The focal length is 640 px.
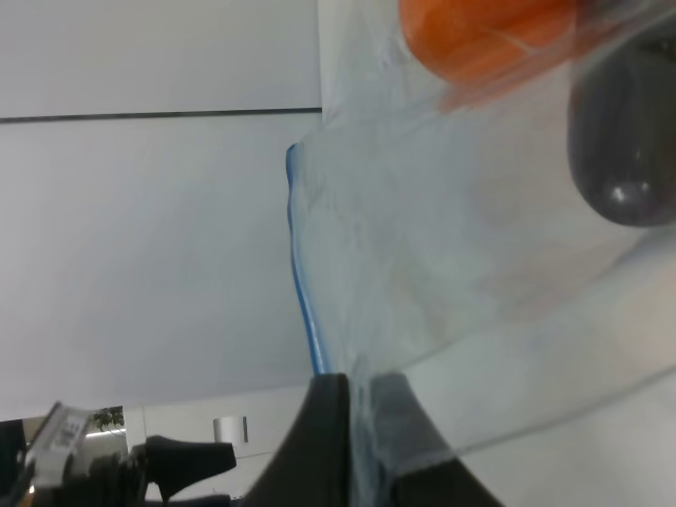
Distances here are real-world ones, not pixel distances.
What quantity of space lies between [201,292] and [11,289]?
0.204 m

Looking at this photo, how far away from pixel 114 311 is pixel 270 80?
319 mm

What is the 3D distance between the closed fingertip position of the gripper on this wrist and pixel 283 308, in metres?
0.670

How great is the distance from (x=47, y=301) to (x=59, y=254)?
61mm

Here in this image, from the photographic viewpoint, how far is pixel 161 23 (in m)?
0.637

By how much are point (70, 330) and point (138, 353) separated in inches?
3.20

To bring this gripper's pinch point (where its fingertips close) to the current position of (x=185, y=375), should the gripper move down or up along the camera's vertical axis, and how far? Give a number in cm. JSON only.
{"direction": "down", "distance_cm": 12.1}

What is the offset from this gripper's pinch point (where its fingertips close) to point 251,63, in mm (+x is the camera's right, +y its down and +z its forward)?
(-94, -226, 546)

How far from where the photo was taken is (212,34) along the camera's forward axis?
25.47 inches

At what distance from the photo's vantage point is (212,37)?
649 millimetres

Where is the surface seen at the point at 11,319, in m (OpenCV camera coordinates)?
(-0.370, 0.073, 0.731)

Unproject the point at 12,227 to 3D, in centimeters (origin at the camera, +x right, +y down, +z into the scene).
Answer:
(-35.0, -2.9, 69.3)

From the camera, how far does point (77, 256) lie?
71.7 centimetres

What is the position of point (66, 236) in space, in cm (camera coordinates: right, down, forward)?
(-29.8, -2.0, 70.6)

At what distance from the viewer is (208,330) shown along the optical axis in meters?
0.778

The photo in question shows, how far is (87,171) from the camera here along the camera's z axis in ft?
2.246

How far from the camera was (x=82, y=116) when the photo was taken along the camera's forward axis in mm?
665

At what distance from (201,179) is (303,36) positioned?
0.187 m

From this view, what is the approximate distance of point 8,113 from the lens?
648 millimetres

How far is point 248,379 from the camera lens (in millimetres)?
815

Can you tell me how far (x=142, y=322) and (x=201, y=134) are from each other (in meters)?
0.235
